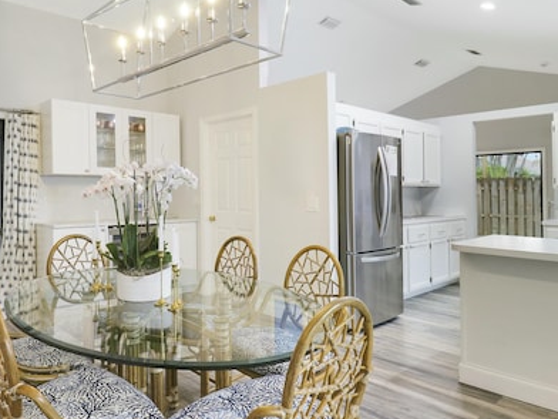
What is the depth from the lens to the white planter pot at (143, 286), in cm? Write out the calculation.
Edges: (116, 289), (171, 282)
Physical size across the line of sight ≈ 27.9 cm
Size in pixels = sqrt((171 - 116)^2 + (289 - 282)^2) = 55 px
Focal length ≈ 470 px
Depth = focal length * physical size / size in pixels = 470 * 27.9 / 55 = 238.4 cm
